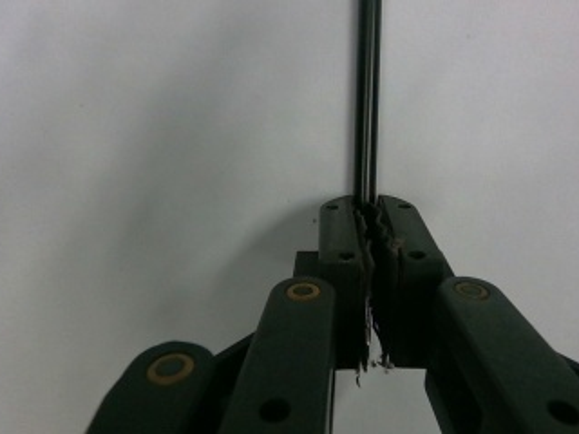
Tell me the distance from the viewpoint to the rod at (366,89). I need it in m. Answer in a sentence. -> From the viewpoint of this photo, the rod at (366,89) is 0.101 m away.
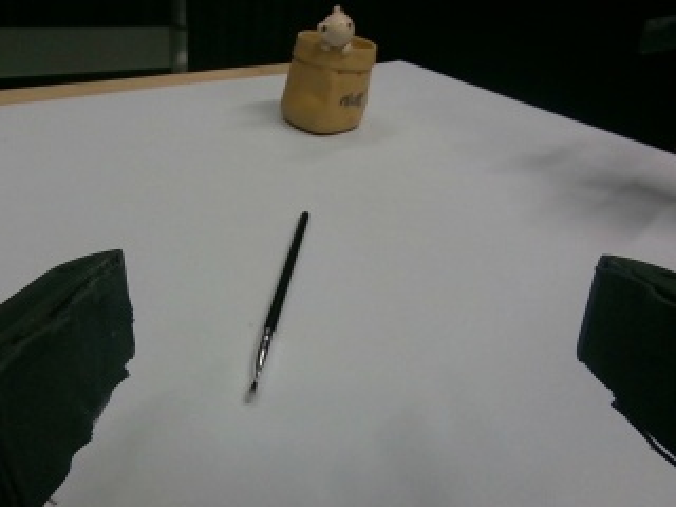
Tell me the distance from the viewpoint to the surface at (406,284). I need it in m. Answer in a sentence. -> From the viewpoint of this photo, the surface at (406,284) is 0.264 m away.
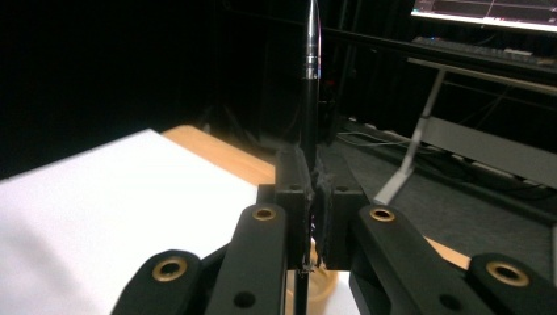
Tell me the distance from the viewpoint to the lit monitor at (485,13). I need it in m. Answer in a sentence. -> From the viewpoint of this photo, the lit monitor at (485,13) is 1.240 m away.
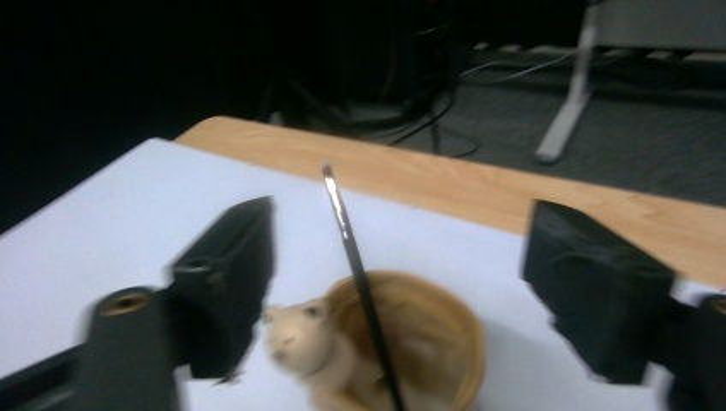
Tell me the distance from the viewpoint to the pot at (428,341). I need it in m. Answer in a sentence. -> From the viewpoint of this photo, the pot at (428,341) is 0.191 m away.
